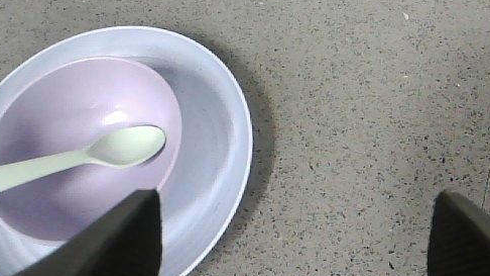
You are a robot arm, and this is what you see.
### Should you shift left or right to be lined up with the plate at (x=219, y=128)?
I'm going with left.

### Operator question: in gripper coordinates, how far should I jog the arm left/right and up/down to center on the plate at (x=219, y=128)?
It's 0.058 m to the left and 0.081 m down in the gripper's frame.

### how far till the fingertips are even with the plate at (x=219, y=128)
0.239 m.

